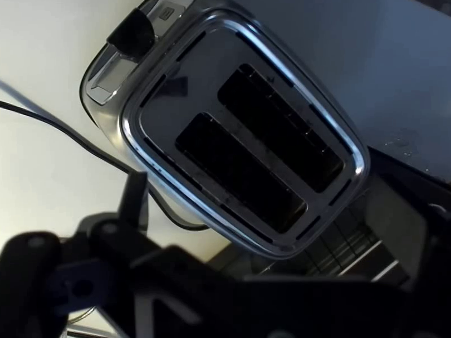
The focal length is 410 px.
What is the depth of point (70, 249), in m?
0.114
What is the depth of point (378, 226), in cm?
15.2
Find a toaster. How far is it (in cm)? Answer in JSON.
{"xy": [210, 106], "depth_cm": 32.0}
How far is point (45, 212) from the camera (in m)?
0.485
